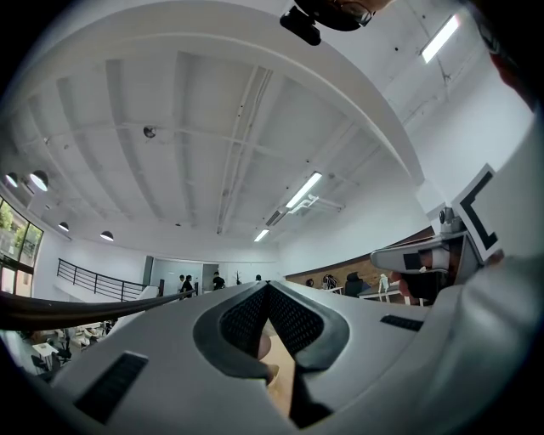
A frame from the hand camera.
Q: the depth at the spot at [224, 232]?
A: 15.2ft
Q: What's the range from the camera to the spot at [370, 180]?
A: 7.6ft
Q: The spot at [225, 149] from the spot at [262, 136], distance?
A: 2.3ft
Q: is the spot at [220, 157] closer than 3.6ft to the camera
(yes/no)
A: no
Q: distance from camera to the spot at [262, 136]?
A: 6.3ft
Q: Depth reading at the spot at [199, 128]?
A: 5.4ft
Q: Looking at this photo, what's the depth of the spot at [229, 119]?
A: 5.3ft
